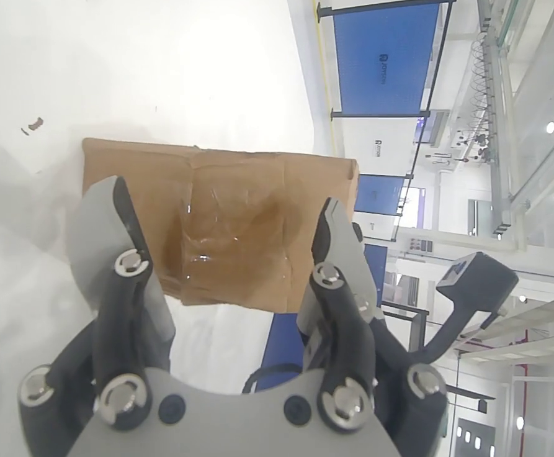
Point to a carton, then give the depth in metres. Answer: x=232, y=167, 0.14m
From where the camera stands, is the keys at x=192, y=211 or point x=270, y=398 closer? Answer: The camera can't see the keys from here.
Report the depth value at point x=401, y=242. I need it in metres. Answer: about 6.55m
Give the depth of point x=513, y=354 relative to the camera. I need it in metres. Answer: about 6.50m
